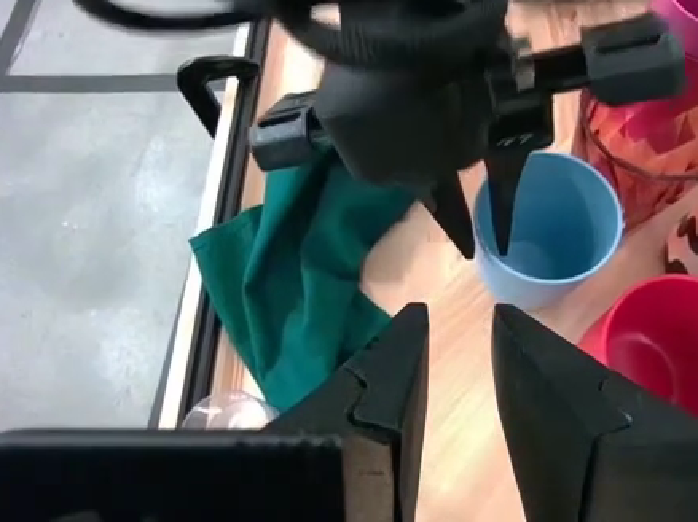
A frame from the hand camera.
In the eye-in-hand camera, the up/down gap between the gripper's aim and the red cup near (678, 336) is 10.5cm down.
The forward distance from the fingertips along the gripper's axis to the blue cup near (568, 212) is 20.1cm.
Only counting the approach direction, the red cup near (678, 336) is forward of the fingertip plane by 17.6cm.
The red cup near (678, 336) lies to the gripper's right.
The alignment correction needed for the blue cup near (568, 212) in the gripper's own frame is 7.8cm to the right and 3.5cm down.
